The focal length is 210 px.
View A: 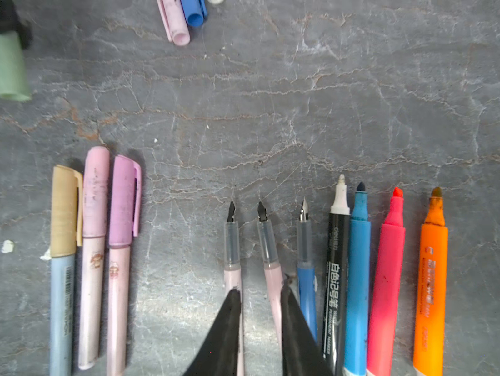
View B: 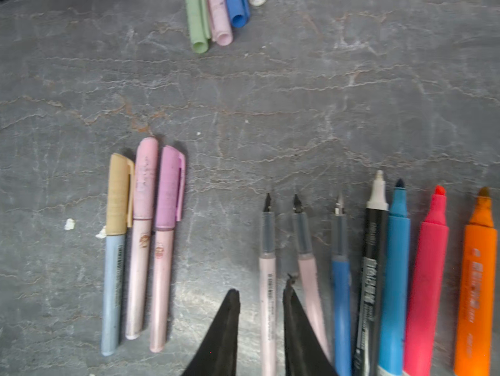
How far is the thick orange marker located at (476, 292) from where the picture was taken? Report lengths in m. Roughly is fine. 0.13
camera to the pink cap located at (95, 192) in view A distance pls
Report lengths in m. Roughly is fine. 0.15
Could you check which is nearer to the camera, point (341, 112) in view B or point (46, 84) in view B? point (341, 112) in view B
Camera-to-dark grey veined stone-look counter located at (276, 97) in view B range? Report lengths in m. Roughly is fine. 0.17
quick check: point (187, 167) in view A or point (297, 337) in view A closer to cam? point (297, 337) in view A
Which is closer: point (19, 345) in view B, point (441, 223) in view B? point (441, 223) in view B
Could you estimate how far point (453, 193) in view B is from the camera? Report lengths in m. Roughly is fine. 0.15
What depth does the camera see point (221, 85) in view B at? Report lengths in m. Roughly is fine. 0.17
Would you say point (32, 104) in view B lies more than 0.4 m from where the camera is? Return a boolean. false
